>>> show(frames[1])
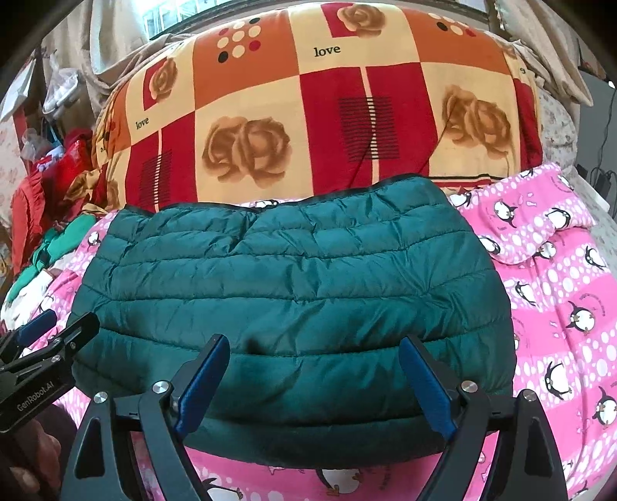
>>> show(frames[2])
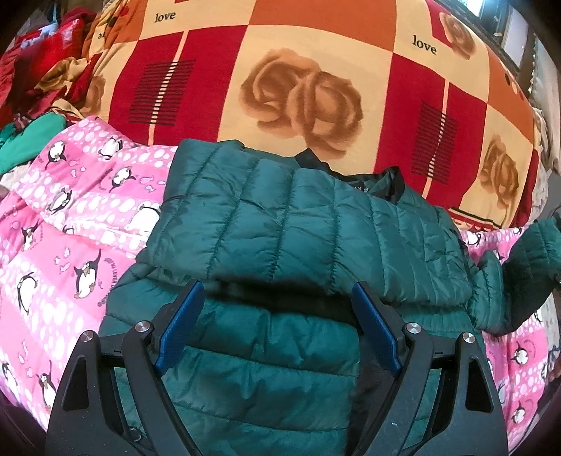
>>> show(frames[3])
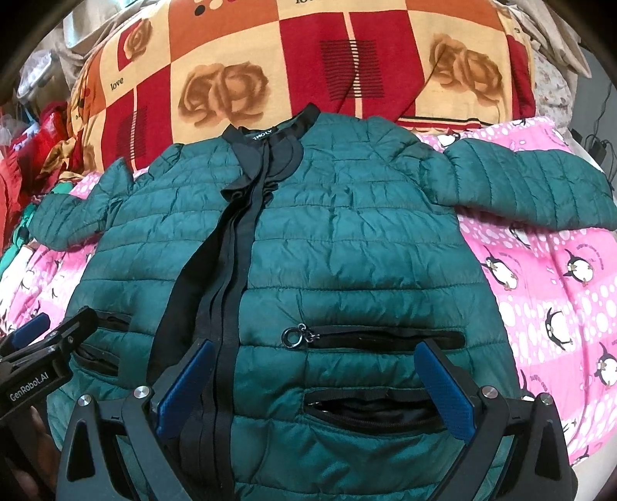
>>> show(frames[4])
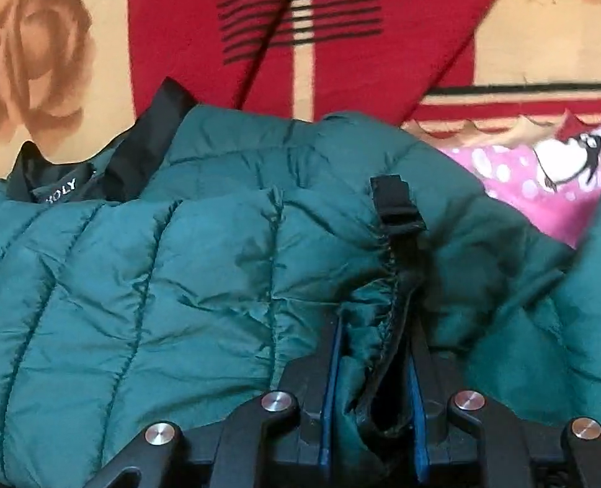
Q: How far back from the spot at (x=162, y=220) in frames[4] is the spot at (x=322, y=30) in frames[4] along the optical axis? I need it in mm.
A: ~42 mm
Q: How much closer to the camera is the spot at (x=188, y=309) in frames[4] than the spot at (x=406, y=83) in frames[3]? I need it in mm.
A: 279 mm
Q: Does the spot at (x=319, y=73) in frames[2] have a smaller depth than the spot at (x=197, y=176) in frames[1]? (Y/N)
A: Y
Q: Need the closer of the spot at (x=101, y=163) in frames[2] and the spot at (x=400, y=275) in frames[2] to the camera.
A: the spot at (x=400, y=275) in frames[2]
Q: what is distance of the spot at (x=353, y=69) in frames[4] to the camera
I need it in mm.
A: ~218 mm
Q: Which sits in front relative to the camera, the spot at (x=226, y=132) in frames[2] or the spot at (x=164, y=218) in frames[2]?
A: the spot at (x=164, y=218) in frames[2]
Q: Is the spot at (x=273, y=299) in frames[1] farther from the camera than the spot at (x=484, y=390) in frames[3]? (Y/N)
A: Y
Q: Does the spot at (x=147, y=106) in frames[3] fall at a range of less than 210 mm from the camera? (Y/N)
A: N
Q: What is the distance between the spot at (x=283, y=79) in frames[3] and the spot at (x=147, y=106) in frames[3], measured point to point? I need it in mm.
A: ~445 mm
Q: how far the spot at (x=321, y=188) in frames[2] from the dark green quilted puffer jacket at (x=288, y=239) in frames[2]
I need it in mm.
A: ~83 mm
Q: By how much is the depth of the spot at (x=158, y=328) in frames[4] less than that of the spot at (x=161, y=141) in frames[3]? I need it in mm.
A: 428 mm
